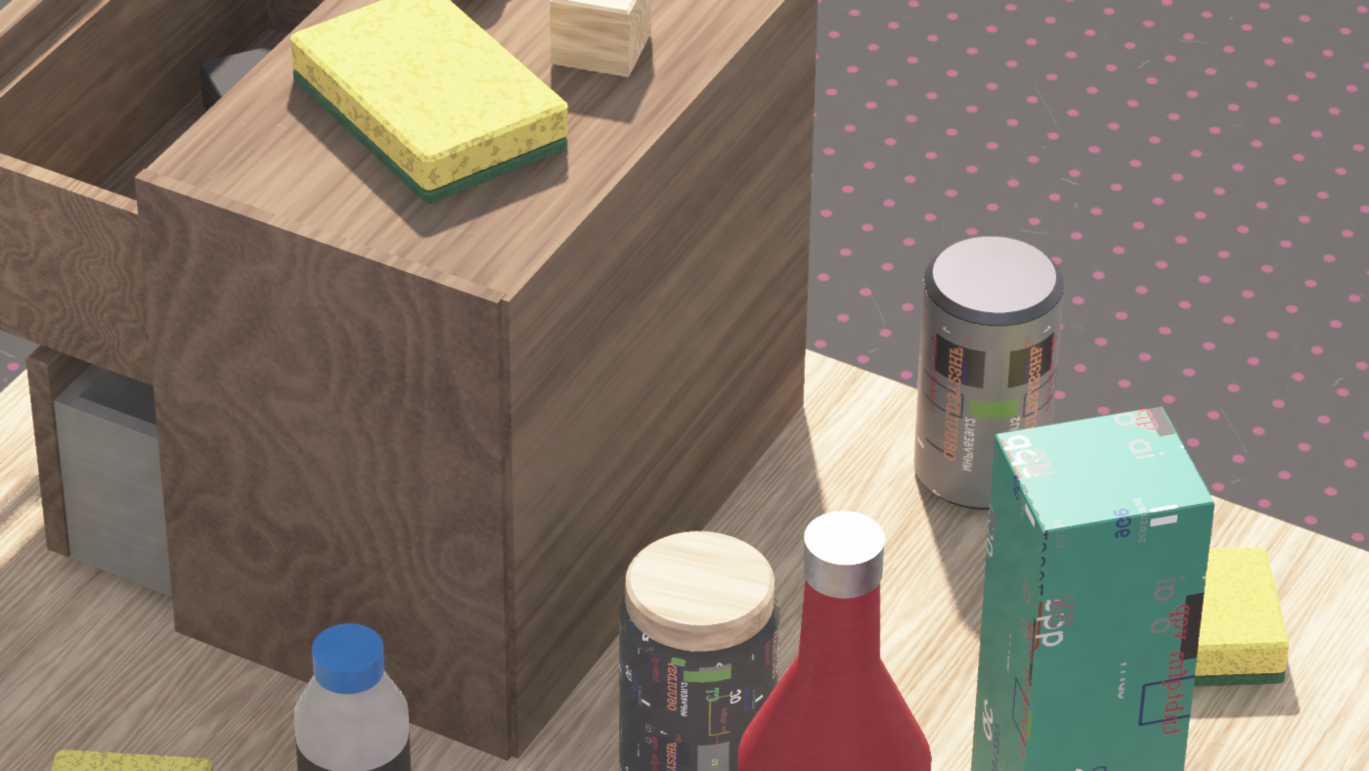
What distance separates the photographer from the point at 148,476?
1987mm

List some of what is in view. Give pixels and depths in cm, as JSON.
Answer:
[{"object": "sponge", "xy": [429, 94], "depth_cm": 186.2}, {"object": "bottle", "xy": [351, 707], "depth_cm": 183.5}]

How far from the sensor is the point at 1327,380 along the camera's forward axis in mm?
3380

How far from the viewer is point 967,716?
1.98 meters

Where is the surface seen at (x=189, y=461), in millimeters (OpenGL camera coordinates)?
(-223, -34, -1946)

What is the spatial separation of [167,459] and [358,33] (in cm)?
21.5

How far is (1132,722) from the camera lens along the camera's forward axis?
1.86 m

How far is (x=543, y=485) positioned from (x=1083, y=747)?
0.26 meters

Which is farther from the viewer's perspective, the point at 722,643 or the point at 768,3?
the point at 768,3

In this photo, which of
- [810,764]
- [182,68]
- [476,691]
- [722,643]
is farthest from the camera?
[182,68]

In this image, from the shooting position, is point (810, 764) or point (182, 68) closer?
point (810, 764)

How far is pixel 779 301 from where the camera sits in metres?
2.08

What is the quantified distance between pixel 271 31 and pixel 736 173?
11.94 inches

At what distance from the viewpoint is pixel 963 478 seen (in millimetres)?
2079

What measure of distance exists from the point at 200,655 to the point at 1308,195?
174.3 cm

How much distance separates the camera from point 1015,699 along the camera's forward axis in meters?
1.85

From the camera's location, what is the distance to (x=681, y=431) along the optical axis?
201.5cm

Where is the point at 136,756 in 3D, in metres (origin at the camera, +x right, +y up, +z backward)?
(-0.242, -0.164, -1.909)
